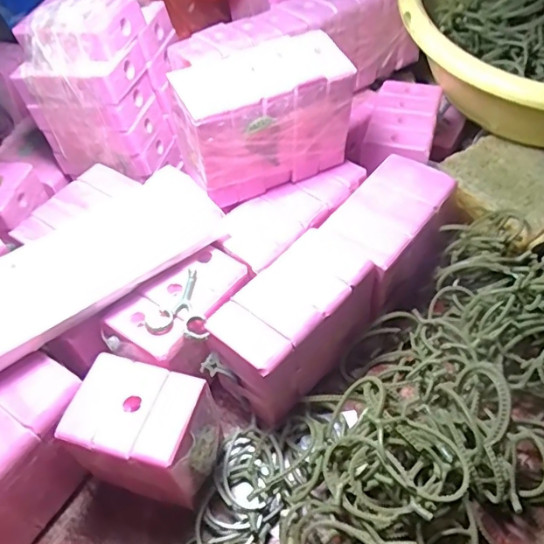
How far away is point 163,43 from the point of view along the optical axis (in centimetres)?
35.3

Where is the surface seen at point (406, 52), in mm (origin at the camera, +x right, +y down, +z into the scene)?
(110, -180, 420)

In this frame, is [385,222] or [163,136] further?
[163,136]

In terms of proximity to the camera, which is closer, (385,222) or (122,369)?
(122,369)

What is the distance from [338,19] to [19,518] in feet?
1.173

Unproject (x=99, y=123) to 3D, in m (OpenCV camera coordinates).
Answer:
(-0.108, -0.092, 0.321)

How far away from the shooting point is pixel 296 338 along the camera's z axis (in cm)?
25.0

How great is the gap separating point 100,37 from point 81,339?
171 millimetres

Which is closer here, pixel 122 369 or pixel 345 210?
pixel 122 369

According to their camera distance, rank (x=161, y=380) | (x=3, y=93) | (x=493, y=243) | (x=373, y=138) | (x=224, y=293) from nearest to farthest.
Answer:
1. (x=161, y=380)
2. (x=224, y=293)
3. (x=493, y=243)
4. (x=373, y=138)
5. (x=3, y=93)

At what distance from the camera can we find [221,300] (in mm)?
270

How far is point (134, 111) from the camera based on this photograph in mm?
327

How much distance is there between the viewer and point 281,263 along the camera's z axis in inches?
11.13

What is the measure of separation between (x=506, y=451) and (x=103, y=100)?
28.8 centimetres

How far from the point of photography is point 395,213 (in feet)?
0.990

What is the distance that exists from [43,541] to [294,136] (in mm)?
252

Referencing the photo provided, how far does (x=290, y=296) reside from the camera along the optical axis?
0.266 metres

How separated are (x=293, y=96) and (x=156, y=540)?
0.246m

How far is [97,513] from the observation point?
0.277 meters

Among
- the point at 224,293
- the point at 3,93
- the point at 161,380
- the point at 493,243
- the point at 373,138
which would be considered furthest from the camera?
the point at 3,93

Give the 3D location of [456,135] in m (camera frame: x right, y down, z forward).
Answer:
(0.151, -0.112, 0.422)

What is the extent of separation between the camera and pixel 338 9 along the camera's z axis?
0.360 meters

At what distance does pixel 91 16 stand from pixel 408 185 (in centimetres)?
21.7
